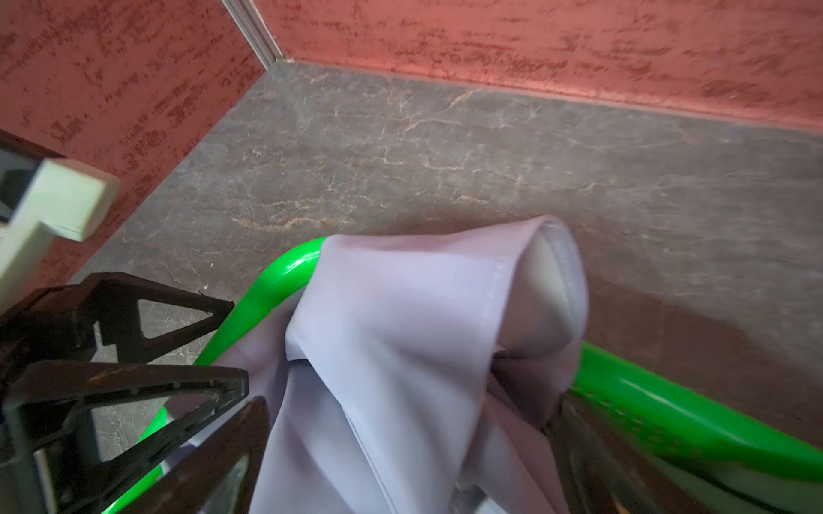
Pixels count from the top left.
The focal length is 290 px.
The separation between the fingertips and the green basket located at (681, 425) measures 133 mm.
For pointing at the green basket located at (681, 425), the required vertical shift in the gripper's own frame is down.
